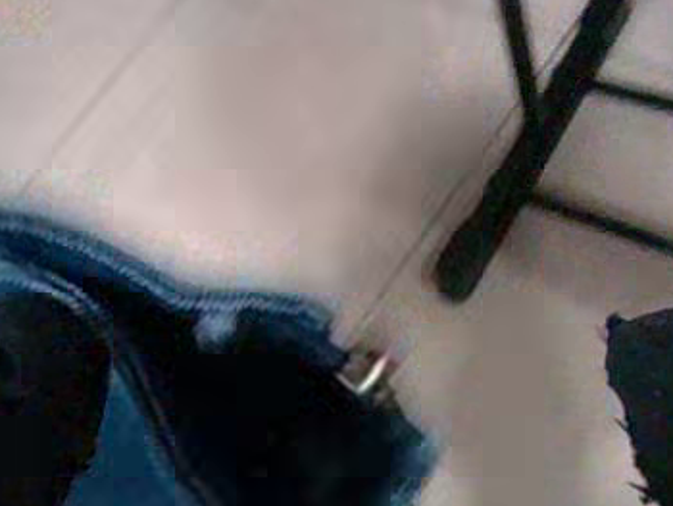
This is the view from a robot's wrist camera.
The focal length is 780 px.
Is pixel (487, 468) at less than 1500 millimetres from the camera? yes
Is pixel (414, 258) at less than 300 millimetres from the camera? no
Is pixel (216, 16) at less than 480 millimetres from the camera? no
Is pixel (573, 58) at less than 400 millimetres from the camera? no
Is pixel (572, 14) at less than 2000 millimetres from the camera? yes
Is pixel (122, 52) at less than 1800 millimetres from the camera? yes
